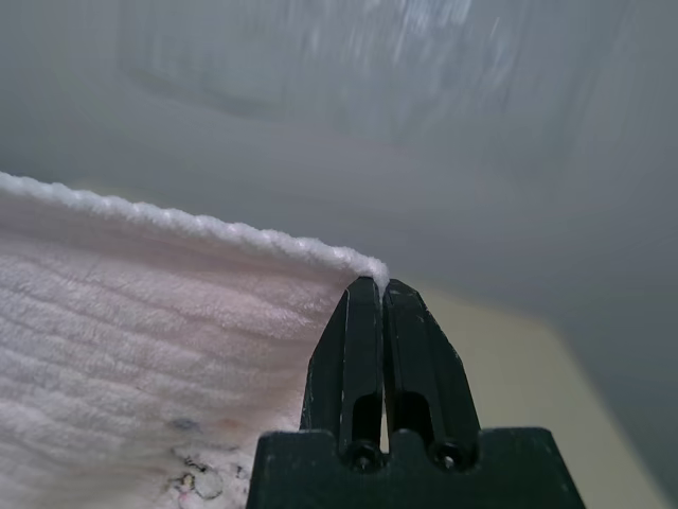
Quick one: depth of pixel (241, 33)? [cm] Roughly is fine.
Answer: 113 cm
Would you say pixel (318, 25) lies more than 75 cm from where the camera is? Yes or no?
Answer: yes
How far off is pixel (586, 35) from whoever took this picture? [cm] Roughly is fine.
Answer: 94 cm
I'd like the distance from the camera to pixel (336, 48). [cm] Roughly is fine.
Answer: 110 cm
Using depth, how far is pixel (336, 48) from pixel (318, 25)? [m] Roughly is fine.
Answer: 0.07 m
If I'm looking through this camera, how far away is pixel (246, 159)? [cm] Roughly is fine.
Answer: 125 cm
